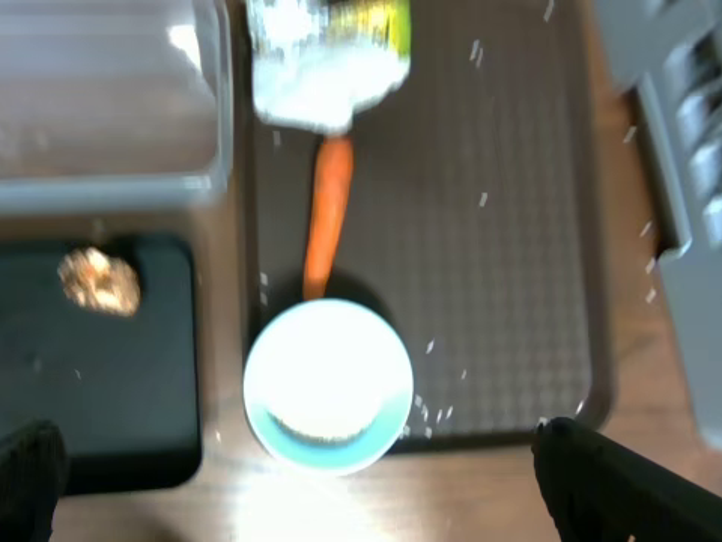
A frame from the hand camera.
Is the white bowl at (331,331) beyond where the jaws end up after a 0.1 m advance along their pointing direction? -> yes
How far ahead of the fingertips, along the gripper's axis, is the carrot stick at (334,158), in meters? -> 0.310 m
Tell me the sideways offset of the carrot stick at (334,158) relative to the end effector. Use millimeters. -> 24 mm right
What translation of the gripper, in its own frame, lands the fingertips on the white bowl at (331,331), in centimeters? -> 2.1 cm right, 12.8 cm down, 23.6 cm forward
